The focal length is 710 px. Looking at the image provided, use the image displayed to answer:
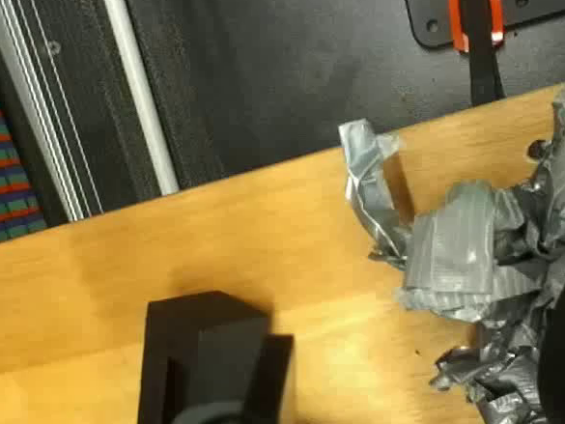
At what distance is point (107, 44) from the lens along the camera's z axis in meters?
1.181

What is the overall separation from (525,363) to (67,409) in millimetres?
255

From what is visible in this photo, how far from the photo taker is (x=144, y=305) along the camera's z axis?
0.367 metres

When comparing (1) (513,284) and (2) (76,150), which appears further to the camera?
(2) (76,150)

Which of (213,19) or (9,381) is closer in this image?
(9,381)

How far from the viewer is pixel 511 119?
0.954 ft

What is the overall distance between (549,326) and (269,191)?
6.01 inches

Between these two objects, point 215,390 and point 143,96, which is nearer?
point 215,390

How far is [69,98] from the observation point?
1.232 metres

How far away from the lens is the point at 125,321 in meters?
0.372

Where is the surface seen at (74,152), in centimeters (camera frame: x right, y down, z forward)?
(-34.6, -9.8, 124.8)

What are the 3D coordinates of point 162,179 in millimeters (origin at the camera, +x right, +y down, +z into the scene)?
(-156, -42, 962)

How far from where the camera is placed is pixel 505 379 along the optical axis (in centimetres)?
25.6

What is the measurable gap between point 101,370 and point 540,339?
0.770 ft

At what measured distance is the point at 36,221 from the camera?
1.341 m

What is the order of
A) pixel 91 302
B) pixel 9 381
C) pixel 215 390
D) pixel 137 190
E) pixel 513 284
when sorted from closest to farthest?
1. pixel 513 284
2. pixel 215 390
3. pixel 91 302
4. pixel 9 381
5. pixel 137 190

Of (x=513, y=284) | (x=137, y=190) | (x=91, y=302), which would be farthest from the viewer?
(x=137, y=190)

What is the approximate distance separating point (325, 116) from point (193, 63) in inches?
7.12

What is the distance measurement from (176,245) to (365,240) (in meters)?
0.096

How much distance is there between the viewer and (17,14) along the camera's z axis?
4.073ft

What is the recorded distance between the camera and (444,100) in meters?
0.809

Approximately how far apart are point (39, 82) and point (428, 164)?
1069 mm

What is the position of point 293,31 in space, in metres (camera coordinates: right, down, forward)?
(0.014, -0.212, 0.856)
